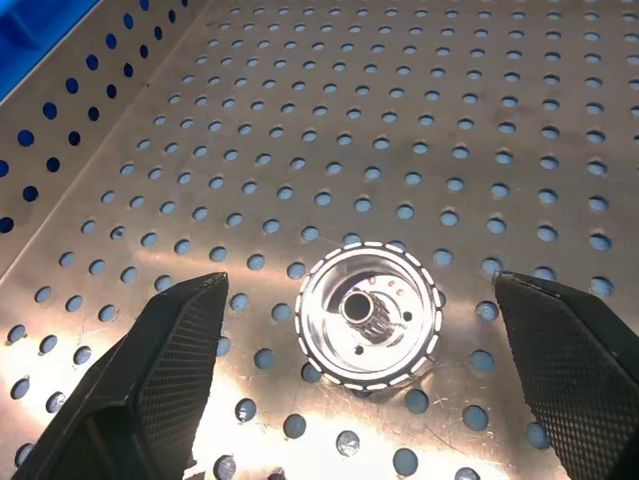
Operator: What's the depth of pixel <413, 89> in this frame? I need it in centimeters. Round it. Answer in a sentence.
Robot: Measured from the camera, pixel <413, 89> is 20 centimetres away.
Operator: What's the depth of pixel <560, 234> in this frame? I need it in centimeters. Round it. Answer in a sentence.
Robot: Measured from the camera, pixel <560, 234> is 15 centimetres away.
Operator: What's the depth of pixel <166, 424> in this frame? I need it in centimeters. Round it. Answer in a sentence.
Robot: Measured from the camera, pixel <166, 424> is 7 centimetres away.
